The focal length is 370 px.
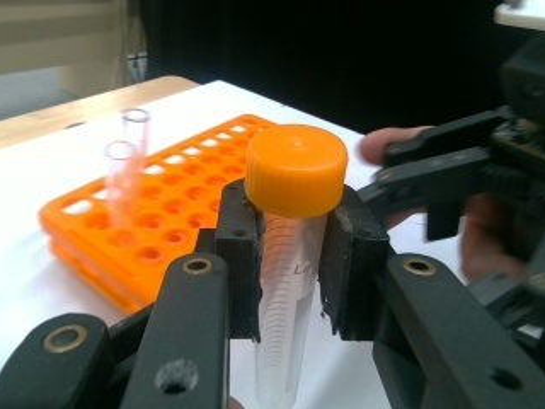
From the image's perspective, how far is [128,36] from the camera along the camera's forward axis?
1658 mm

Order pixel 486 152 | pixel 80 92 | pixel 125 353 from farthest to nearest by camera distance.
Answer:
pixel 80 92
pixel 486 152
pixel 125 353

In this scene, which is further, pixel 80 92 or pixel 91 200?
pixel 80 92

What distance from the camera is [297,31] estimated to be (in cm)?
115.6

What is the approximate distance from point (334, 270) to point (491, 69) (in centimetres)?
102.7

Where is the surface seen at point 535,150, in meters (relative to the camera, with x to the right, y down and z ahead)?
(0.109, -0.022, 0.160)

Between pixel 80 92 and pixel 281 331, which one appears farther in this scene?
pixel 80 92

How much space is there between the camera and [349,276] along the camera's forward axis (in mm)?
81

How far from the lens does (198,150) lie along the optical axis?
32.4cm

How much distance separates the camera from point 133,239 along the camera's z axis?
21.7cm

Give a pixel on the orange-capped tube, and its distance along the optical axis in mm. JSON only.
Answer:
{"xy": [286, 280], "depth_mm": 90}

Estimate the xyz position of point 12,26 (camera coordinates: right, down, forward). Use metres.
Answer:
(-0.971, -0.667, 1.306)

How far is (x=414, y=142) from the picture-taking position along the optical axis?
18.8 centimetres

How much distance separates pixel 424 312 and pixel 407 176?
113 mm

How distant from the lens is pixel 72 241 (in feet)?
0.687

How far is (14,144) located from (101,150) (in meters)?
0.111

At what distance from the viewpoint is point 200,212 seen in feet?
0.815

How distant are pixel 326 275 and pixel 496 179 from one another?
12.1cm
